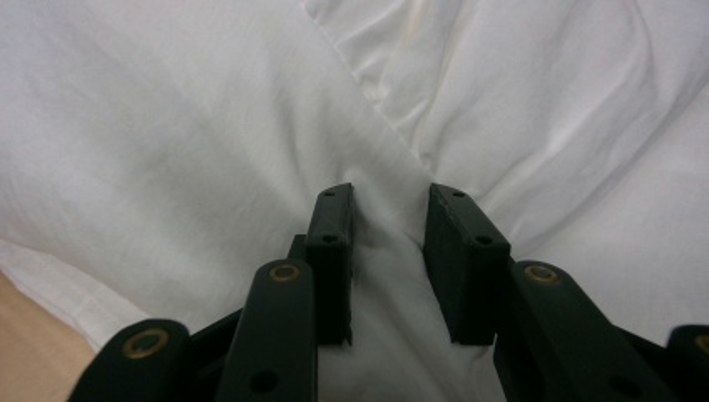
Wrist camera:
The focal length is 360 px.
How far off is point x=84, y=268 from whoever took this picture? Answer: 0.114 m
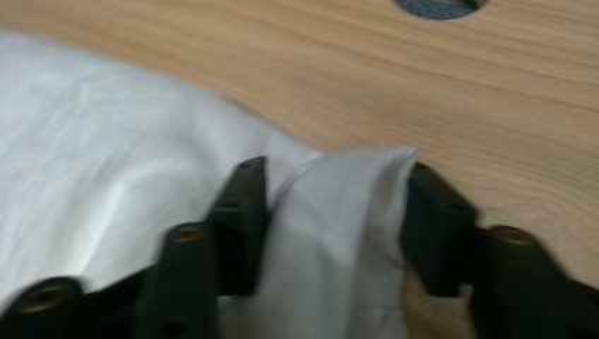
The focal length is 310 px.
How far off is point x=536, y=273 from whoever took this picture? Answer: 0.057 m
